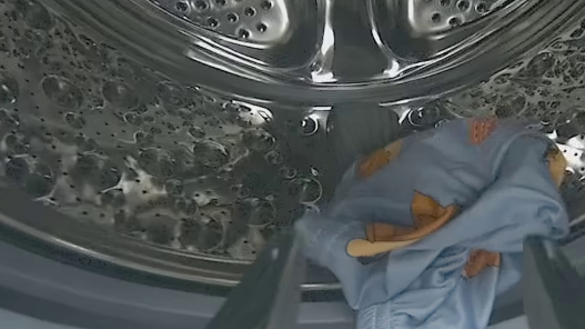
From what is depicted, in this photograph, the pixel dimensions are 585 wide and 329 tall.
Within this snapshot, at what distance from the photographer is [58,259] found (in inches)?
9.93

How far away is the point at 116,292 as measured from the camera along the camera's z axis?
0.827 ft

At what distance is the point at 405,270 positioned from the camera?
196 mm

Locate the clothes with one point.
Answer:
[434,192]

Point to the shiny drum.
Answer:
(56, 81)

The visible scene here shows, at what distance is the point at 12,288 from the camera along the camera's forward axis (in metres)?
0.236
